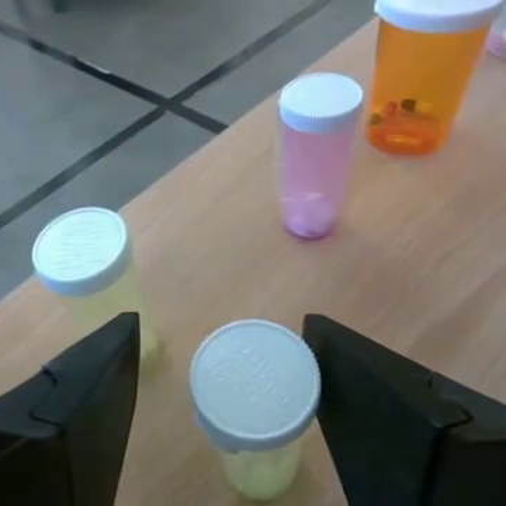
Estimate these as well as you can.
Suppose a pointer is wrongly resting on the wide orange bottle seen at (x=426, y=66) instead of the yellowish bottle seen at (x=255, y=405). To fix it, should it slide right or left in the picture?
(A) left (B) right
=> (A)
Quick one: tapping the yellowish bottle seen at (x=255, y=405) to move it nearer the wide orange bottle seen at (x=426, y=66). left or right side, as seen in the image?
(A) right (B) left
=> (B)
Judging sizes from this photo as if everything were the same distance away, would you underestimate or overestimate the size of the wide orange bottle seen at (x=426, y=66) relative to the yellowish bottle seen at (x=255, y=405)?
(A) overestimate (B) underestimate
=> (B)
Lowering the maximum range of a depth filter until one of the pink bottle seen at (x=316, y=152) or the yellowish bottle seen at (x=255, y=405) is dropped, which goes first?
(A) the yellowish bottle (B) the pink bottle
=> (B)
